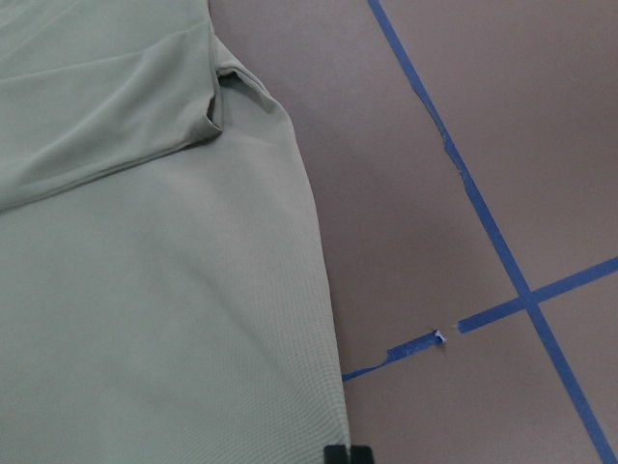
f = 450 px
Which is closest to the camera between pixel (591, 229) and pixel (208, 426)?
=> Pixel (208, 426)
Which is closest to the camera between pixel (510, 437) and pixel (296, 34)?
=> Pixel (510, 437)
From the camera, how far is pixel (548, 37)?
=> 41.1cm
